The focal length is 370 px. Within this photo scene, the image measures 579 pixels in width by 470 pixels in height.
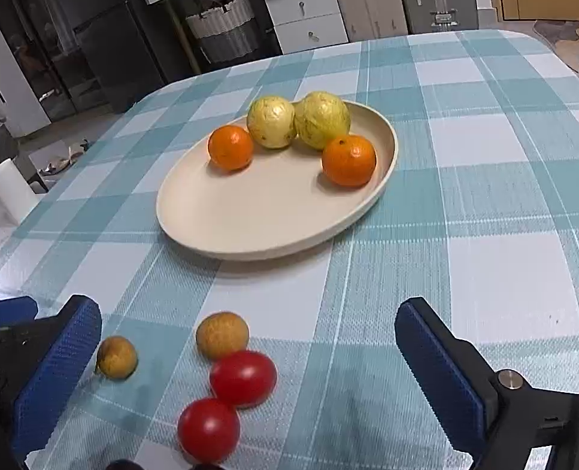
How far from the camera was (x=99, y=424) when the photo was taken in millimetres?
179

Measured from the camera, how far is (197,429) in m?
0.141

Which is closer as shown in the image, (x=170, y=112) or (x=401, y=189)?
(x=401, y=189)

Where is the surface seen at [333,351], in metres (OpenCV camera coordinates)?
(0.024, 0.061, 0.185)

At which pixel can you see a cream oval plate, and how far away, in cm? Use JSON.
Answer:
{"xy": [232, 224], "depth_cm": 27.7}

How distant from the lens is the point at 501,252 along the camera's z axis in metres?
0.193

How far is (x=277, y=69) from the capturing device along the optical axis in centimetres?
51.7

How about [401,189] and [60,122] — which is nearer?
[401,189]

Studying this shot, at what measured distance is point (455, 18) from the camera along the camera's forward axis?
51.26 inches

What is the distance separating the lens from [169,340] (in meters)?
0.216

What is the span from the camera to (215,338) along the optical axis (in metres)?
0.182

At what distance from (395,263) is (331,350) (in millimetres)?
65

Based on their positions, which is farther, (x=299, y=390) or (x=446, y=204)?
(x=446, y=204)

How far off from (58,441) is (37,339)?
0.160 meters

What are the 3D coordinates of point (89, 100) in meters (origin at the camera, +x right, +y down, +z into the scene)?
(-1.440, -0.960, 2.253)

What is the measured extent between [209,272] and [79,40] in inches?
89.91

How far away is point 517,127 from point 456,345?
26.3cm

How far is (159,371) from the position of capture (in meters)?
0.201
